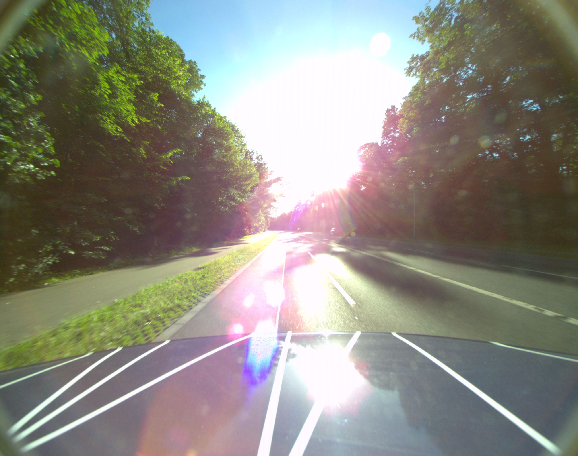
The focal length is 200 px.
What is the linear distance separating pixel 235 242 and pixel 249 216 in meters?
6.48

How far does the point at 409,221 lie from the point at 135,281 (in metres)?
29.5

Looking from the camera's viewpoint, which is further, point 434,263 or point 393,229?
point 393,229

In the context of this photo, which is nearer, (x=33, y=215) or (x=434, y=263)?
(x=33, y=215)

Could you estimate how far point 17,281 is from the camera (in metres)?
5.45

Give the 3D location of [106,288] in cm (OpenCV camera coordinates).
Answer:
(-541, 172, 597)

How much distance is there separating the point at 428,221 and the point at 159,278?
2700cm

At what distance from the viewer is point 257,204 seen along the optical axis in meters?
33.3

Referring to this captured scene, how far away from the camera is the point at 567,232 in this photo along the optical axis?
11.2 meters

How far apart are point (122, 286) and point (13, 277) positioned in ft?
7.55

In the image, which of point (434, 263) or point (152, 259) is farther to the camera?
point (152, 259)

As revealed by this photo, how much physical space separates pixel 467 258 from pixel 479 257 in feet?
1.79

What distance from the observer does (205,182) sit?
17089 mm

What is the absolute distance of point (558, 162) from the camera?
48.0ft

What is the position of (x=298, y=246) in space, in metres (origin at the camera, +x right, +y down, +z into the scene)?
(0.78, 1.48, 18.74)

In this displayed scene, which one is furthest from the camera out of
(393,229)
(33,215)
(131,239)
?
(393,229)

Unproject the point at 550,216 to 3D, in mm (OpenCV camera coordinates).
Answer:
(15826, -868, 12337)

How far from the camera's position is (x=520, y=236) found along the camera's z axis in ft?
44.5

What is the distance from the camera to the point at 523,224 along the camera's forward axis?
555 inches

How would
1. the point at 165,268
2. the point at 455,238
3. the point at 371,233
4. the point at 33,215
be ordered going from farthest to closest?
the point at 371,233, the point at 455,238, the point at 165,268, the point at 33,215

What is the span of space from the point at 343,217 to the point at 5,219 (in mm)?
52057

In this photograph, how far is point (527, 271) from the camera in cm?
660

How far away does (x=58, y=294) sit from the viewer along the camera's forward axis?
5.47 m
